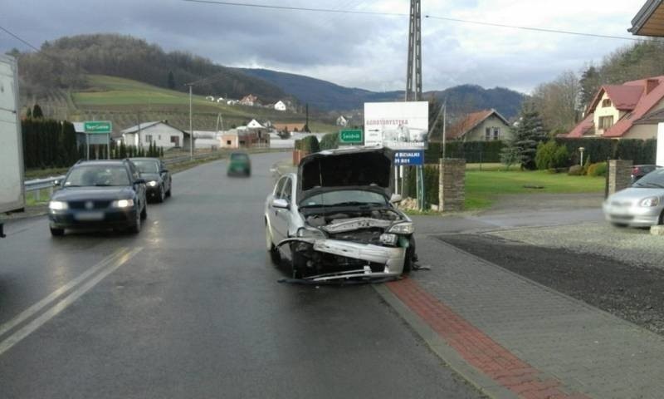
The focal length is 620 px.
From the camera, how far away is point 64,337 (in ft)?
19.8

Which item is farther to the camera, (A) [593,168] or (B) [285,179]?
(A) [593,168]

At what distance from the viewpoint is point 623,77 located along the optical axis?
72938mm

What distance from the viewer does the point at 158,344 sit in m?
5.86

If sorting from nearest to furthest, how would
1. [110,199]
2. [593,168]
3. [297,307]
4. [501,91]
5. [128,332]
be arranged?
[128,332], [297,307], [110,199], [593,168], [501,91]

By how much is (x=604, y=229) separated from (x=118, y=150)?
5681cm

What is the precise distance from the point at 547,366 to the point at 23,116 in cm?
6212

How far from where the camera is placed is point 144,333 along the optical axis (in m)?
6.21

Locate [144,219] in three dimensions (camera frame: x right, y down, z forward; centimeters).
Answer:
(-506, 53, 1680)

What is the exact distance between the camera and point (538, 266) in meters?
9.68

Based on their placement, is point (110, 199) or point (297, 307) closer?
point (297, 307)

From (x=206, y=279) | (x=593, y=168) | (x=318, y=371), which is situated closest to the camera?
(x=318, y=371)

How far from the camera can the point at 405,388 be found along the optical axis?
4750 millimetres

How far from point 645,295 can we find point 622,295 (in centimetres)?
26

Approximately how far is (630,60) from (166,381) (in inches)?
3122

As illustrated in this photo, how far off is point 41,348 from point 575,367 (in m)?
4.67

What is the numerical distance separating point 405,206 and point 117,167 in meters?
9.41

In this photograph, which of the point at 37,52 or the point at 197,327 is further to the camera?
the point at 37,52

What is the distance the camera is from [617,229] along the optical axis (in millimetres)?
13758

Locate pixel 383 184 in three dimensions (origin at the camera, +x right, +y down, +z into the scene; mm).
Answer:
(854, -253, 10234)

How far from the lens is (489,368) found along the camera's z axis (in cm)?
507

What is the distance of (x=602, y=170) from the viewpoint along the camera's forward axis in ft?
133

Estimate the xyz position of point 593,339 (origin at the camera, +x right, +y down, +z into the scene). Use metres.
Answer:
(2.42, 1.29, 5.75)
